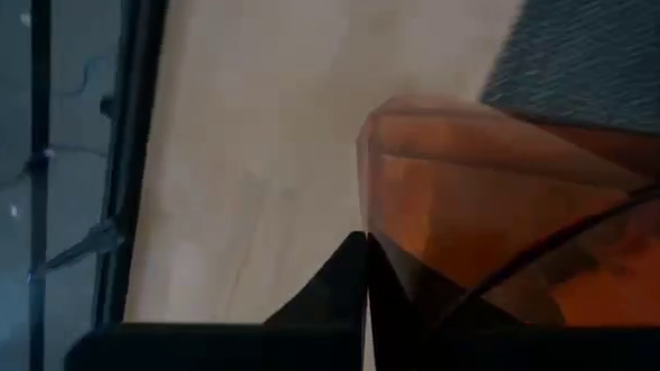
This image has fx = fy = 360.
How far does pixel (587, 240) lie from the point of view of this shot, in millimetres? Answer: 218 mm.
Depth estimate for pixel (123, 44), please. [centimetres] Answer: 25.8 cm.
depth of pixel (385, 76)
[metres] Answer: 0.229 m.
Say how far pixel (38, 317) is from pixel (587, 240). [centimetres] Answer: 47.6 cm.
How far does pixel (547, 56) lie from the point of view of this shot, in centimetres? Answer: 20.5 cm.
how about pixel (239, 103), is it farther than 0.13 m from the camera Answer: Yes.
